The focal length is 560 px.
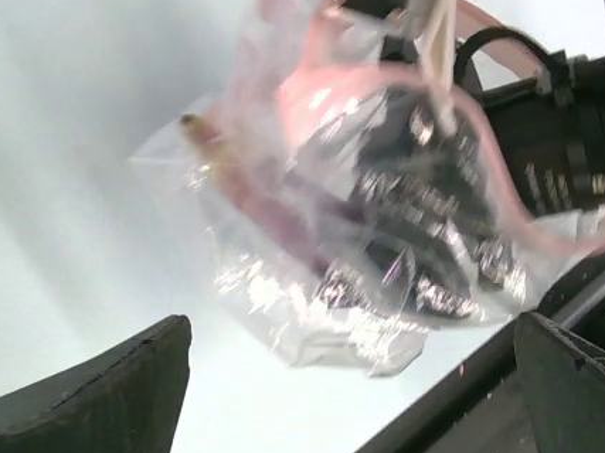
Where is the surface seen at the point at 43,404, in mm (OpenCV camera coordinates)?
(-41, 28, 90)

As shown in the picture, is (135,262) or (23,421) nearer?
(23,421)

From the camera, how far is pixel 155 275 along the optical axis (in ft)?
1.264

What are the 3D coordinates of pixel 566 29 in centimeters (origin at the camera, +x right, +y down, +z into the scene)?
(28.5, -21.4, 58.4)

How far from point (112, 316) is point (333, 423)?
7.29 inches

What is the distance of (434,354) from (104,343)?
26.8 centimetres

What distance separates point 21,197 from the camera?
14.10 inches

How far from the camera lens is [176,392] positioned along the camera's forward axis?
0.134 m

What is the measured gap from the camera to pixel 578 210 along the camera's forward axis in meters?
0.210

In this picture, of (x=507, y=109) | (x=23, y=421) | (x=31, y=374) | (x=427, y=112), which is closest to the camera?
(x=23, y=421)

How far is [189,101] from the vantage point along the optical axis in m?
0.407

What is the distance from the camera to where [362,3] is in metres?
0.178

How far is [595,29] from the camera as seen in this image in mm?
606

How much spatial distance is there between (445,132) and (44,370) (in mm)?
292

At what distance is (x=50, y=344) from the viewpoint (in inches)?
13.97

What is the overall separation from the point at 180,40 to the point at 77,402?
36.0 cm

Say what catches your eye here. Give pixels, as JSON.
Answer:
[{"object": "bag", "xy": [328, 286]}]

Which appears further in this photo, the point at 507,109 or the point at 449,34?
the point at 507,109
